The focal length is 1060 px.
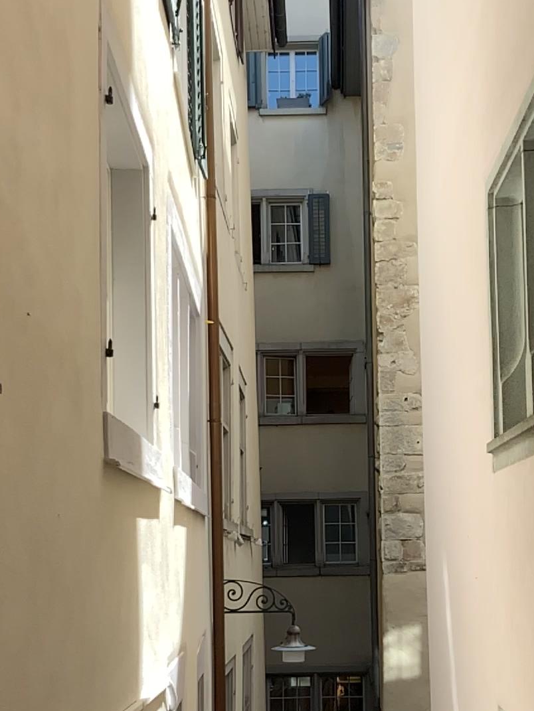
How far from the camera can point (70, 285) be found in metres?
3.17

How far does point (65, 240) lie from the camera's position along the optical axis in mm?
3123

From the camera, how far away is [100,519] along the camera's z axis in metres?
3.66

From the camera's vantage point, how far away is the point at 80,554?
325 cm

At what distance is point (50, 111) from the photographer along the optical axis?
3026mm
